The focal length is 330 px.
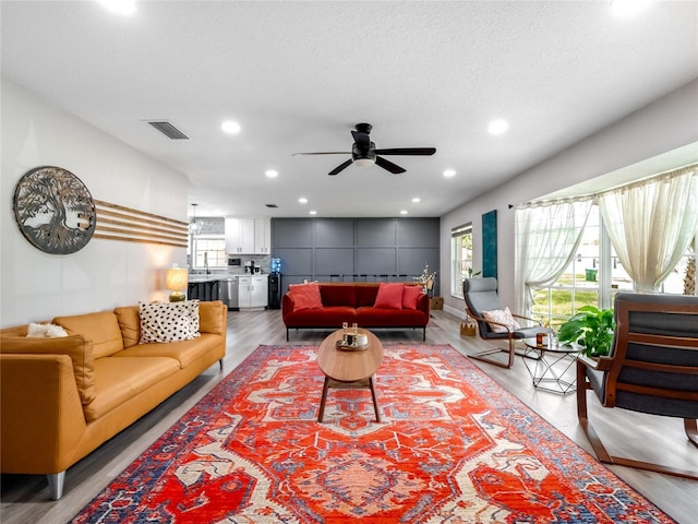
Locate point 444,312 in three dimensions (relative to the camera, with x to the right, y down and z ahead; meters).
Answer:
(2.43, 1.29, 8.41)

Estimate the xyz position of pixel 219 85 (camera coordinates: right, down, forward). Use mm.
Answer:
(-984, -1341, 2514)

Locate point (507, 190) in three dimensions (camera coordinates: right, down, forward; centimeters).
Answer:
(256, -115, 532)

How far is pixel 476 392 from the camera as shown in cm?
303

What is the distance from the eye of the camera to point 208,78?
2.41 metres

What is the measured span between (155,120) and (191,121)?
13.1 inches

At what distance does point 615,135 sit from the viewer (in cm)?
310

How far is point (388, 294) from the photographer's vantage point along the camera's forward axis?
564 centimetres

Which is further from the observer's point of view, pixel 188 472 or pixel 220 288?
pixel 220 288

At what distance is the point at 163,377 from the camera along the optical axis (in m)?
2.52

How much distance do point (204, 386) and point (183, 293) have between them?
1.72 m

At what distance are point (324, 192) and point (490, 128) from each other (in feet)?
11.5

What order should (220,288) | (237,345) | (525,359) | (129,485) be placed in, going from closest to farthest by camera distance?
(129,485), (525,359), (237,345), (220,288)

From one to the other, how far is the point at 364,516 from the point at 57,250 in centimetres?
311

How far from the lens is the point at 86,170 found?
3.18 m

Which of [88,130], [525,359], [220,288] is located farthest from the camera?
[220,288]

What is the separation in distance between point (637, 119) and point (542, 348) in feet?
7.08

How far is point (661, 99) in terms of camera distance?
8.64 feet

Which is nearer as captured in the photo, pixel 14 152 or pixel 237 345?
pixel 14 152

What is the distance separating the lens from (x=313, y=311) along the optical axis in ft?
17.4

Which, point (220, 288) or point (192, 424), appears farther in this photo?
point (220, 288)

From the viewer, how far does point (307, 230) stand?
949 cm

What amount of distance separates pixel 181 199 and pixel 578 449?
5388 millimetres
